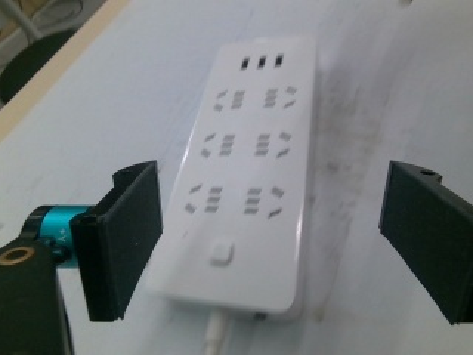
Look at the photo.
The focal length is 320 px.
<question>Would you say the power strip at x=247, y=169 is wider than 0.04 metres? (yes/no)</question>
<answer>Yes.</answer>
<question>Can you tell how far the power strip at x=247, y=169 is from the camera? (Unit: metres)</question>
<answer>0.207 metres.</answer>
